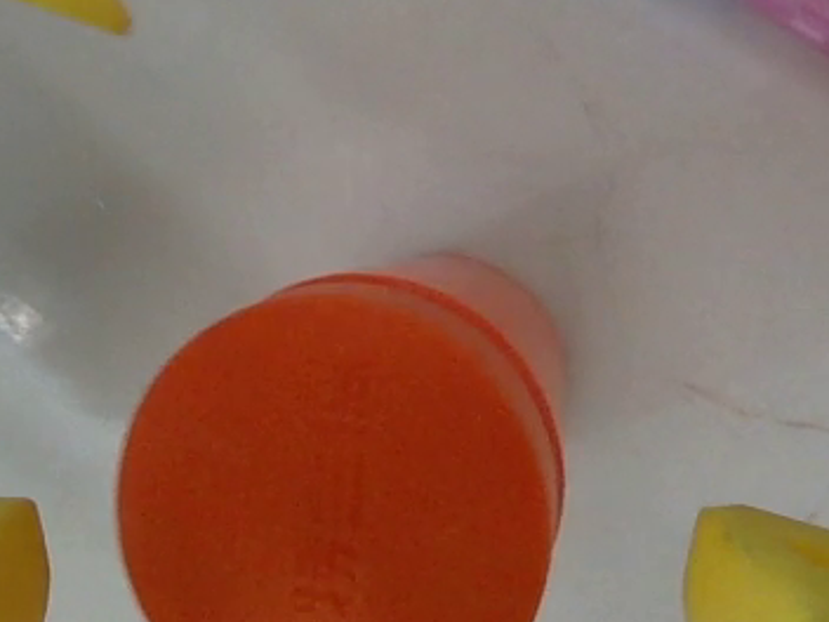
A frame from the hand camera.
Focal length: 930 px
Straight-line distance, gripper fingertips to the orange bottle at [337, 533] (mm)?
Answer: The fingertips are 8 millimeters from the orange bottle at [337, 533].
